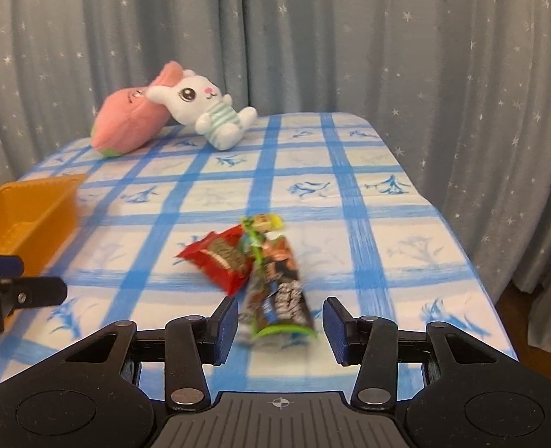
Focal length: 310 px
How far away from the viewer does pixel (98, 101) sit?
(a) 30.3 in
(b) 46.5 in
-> (a) 30.3 in
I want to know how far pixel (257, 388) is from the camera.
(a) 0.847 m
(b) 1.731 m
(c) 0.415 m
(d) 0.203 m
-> (d) 0.203 m
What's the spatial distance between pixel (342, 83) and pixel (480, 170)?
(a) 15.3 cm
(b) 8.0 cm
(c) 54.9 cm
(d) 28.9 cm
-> (c) 54.9 cm
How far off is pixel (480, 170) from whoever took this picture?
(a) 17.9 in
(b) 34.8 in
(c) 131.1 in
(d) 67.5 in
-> (b) 34.8 in
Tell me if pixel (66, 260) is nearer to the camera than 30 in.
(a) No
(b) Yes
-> (b) Yes
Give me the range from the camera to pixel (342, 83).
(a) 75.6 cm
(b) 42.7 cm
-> (a) 75.6 cm
